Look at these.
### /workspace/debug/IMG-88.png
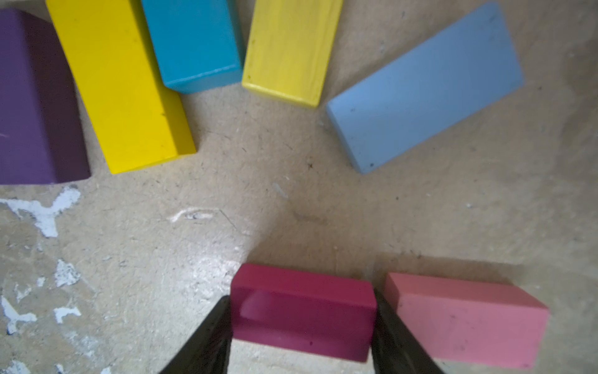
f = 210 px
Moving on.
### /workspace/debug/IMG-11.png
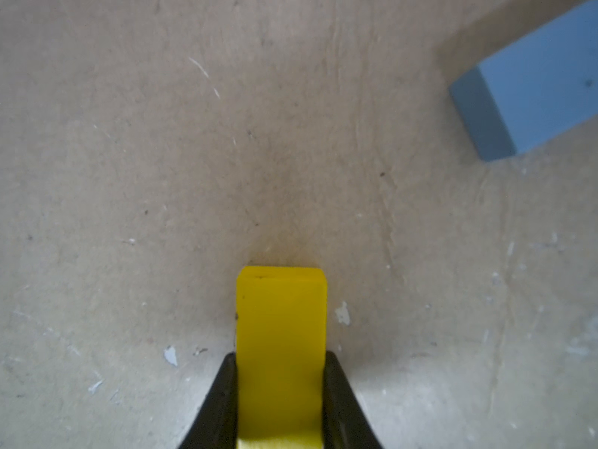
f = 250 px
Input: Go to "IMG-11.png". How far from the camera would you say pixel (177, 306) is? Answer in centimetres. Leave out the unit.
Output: 9.8
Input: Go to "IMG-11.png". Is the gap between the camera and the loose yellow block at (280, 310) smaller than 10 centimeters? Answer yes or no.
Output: yes
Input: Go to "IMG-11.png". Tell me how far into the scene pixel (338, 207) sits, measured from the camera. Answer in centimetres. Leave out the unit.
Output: 9.7
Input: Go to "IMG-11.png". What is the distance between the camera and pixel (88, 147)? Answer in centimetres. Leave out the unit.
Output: 9.3
